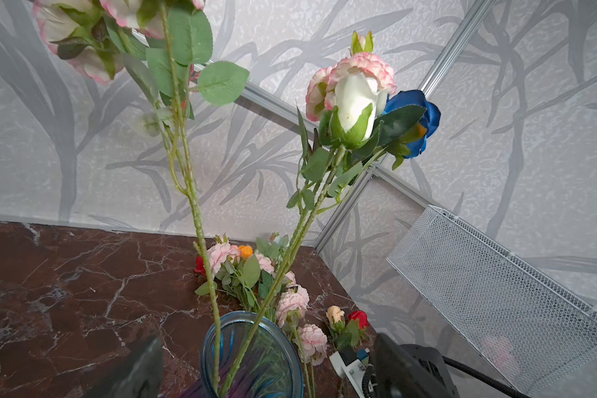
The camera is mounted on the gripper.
Question for the scene: gripper goes 4 cm ahead in its facing direction — is the vase near (264, 396) still beyond it? Return a boolean. -> True
Which horizontal and vertical shift centers the end effector on the vase near (264, 396) in cm? -> Left 0.1 cm, down 16.7 cm.
